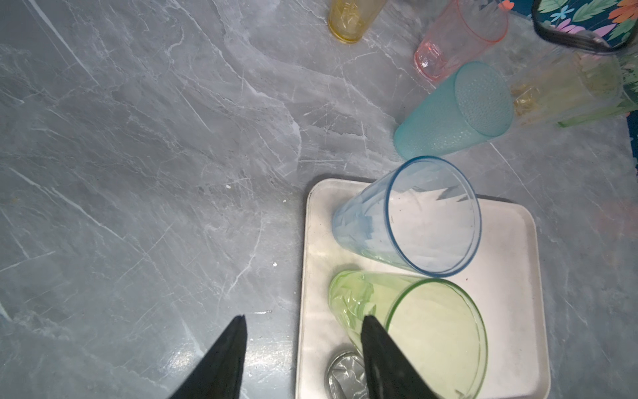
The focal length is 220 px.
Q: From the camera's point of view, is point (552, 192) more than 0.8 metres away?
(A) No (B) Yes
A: A
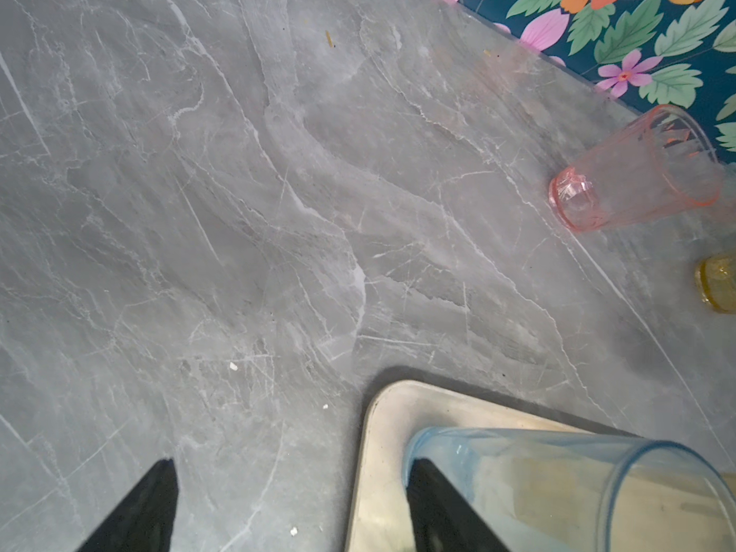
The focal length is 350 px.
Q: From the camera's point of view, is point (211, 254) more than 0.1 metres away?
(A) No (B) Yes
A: B
